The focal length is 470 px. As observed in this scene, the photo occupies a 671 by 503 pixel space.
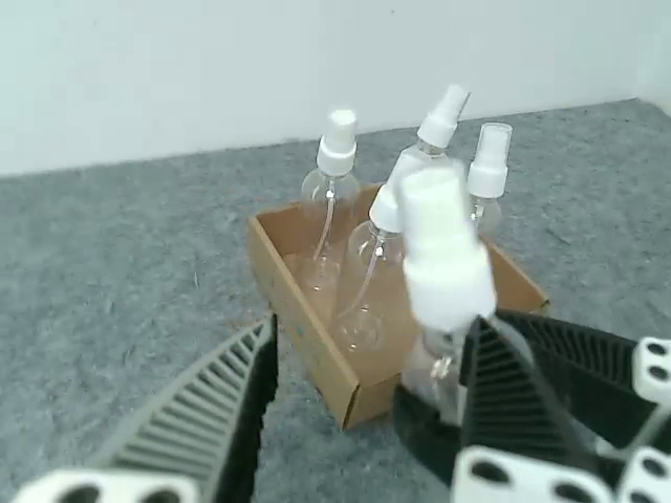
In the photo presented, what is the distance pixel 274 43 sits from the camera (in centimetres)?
43.4

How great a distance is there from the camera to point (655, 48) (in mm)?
659

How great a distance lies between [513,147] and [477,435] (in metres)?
0.52

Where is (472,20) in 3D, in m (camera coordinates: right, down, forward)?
(0.147, -0.248, 0.505)

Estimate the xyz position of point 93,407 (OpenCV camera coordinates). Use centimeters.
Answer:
(-13.6, 8.7, 26.9)

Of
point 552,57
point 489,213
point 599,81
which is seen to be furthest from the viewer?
point 599,81

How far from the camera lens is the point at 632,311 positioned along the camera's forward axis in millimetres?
378

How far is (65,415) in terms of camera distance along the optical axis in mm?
264

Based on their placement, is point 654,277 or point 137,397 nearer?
point 137,397

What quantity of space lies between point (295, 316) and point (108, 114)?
10.38 inches

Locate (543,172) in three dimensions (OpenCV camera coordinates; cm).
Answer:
(22.7, -8.7, 51.2)

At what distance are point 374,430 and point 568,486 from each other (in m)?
0.22

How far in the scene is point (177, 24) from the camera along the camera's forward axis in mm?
390

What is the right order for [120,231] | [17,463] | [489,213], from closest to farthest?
[17,463]
[489,213]
[120,231]

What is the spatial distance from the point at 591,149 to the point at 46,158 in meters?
0.57

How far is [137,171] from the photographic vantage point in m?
0.43

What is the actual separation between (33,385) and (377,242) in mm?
215

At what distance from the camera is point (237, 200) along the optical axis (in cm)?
41.8

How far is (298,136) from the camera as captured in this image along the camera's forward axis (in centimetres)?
51.1

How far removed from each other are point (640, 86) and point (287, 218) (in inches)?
25.23

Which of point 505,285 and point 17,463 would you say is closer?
point 17,463

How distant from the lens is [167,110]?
432 mm

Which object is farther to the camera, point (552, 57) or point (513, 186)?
point (552, 57)
